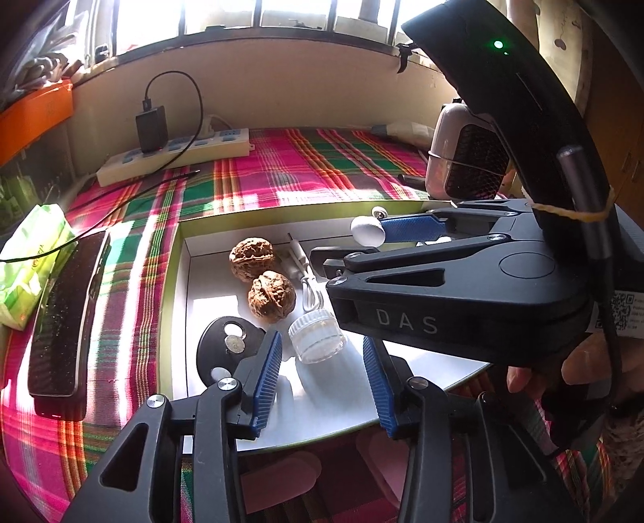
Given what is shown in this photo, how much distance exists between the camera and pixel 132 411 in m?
0.095

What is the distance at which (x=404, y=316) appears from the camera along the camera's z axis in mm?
66

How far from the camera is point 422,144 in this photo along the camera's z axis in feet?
1.344

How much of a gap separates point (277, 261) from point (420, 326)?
12.4cm

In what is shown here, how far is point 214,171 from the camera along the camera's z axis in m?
0.273

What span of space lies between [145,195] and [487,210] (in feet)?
1.102

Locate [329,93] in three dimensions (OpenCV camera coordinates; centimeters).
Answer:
(1.4, -35.8, 39.7)

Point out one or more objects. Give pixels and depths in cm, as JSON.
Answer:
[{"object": "box", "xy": [179, 290], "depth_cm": 13.6}, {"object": "small jar", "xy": [318, 338], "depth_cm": 12.1}, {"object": "walnuts", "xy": [262, 278], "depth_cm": 14.1}]

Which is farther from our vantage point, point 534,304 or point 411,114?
point 411,114

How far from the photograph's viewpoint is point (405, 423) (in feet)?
0.205

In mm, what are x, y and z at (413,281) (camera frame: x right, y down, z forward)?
(28, 2, 73)

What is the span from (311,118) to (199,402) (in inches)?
20.09

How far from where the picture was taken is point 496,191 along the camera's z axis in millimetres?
261

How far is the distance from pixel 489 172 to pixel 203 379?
0.346 m

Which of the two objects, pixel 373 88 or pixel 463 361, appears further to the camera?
pixel 373 88

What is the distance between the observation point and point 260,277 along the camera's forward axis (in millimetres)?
143

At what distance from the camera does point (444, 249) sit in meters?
0.078

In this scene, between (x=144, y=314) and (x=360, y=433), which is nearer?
(x=360, y=433)
